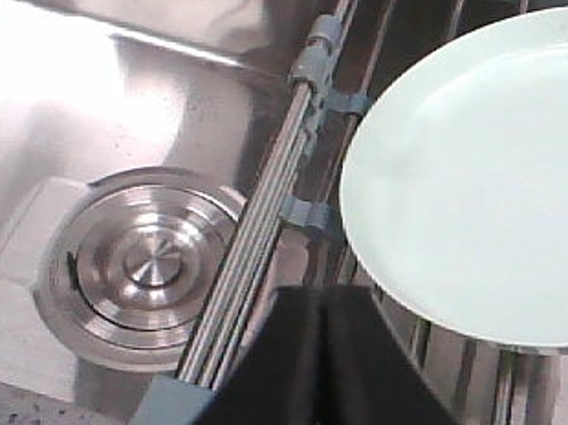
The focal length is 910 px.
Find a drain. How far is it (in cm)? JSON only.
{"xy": [131, 264], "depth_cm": 53.4}
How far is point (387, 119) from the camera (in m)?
0.424
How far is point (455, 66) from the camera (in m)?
0.439
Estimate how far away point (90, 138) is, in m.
0.585
